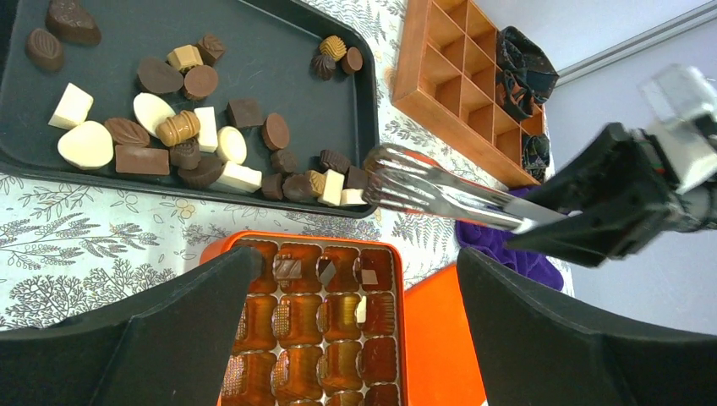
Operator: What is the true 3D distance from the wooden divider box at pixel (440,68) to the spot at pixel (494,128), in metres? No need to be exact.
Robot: 0.16 metres
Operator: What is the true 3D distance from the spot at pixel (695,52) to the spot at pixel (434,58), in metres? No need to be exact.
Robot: 0.58 metres
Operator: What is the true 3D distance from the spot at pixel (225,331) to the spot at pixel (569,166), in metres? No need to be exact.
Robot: 0.30 metres
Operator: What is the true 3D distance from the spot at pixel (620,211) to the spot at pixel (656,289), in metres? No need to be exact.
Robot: 0.62 metres
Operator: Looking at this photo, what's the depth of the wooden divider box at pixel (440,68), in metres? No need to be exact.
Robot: 0.54 metres
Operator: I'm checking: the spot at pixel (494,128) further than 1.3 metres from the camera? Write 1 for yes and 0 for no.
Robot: 0
